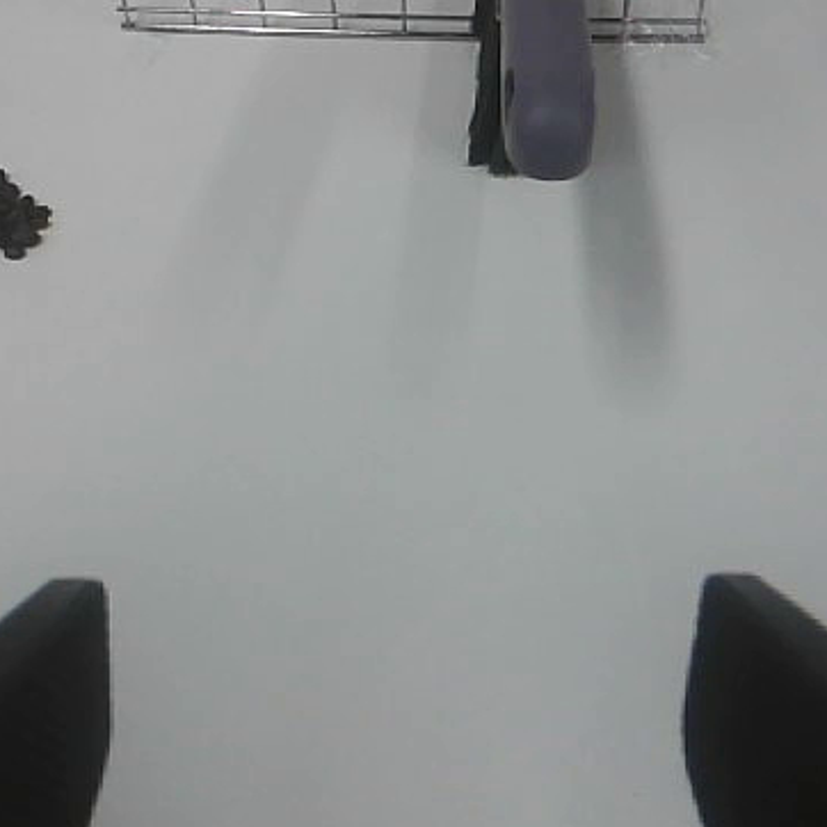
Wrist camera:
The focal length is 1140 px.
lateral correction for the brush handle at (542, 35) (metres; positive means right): 0.049
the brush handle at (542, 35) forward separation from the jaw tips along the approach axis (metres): 0.254
